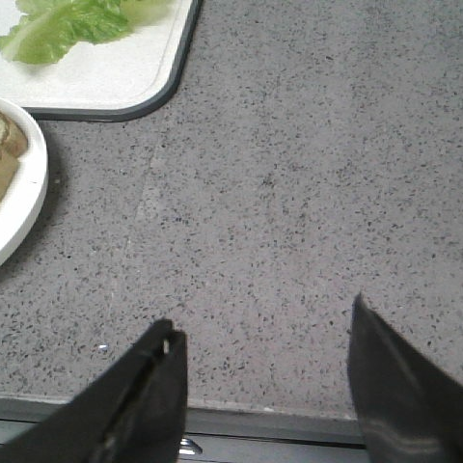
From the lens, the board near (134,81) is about 14.7 in away.
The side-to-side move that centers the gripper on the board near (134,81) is 3.9 in to the left.
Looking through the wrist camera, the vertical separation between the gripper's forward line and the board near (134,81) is 1.6 in up.
